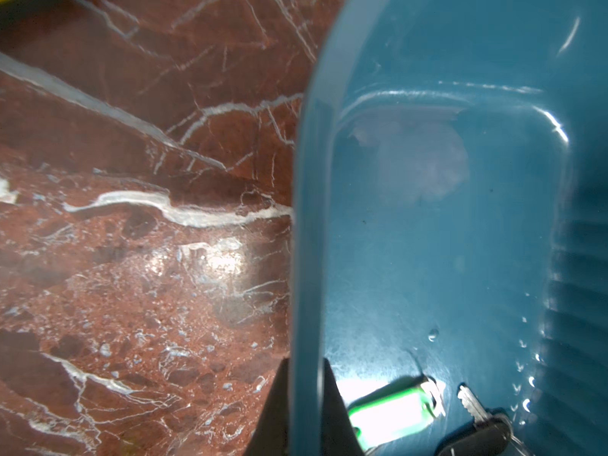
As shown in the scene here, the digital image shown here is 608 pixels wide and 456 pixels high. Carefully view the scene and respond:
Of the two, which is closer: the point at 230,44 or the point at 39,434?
the point at 230,44

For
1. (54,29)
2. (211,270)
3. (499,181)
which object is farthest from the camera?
(211,270)

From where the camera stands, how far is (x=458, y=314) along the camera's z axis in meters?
0.156

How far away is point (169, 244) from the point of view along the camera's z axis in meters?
0.143

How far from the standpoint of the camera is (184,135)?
127 millimetres

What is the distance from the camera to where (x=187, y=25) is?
0.113 metres

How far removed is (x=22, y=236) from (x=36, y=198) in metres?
0.020

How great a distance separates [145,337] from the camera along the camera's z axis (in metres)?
0.159

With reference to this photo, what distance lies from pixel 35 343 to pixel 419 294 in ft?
0.716

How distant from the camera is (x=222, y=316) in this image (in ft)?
0.553

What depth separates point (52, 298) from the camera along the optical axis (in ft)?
0.447

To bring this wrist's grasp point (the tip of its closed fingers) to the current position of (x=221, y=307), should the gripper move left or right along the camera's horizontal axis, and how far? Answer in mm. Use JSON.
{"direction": "left", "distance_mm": 54}

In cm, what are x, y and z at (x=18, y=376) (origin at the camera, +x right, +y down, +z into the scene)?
(-16.2, 7.9, 14.5)

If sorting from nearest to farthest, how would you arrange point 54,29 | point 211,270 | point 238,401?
1. point 54,29
2. point 211,270
3. point 238,401

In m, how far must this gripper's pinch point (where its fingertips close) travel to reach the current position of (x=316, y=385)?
0.033

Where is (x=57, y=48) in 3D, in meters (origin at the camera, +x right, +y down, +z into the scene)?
(-0.101, -0.069, 0.104)

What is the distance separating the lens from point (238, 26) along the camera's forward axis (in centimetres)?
11.8

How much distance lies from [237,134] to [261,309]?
0.107 m

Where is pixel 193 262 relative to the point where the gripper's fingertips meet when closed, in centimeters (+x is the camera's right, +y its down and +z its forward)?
(-6.5, -3.1, 5.5)

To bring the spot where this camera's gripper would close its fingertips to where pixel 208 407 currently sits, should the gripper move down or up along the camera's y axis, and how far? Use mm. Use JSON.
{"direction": "down", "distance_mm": 76}

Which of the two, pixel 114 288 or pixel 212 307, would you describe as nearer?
pixel 114 288

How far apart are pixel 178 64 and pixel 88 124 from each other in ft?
0.157

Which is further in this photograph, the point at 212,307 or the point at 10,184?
the point at 212,307

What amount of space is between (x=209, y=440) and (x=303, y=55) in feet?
0.862

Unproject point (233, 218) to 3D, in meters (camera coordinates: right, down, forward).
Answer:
(-0.041, -0.005, 0.148)

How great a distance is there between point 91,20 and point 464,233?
0.631 feet

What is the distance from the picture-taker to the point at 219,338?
17.4 centimetres
